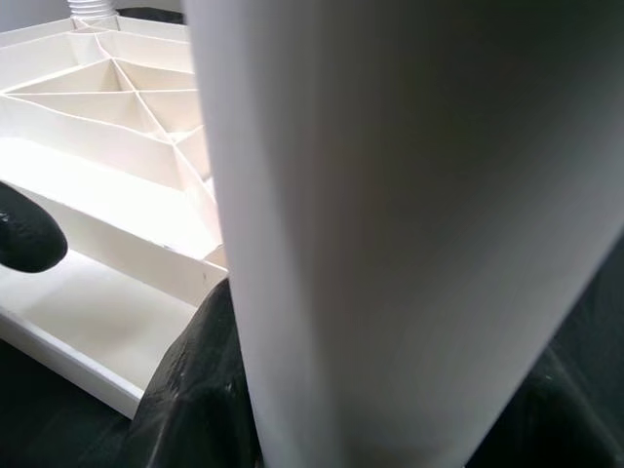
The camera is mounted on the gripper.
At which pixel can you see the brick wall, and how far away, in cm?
No brick wall in this image
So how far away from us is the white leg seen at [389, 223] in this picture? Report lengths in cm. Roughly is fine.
5
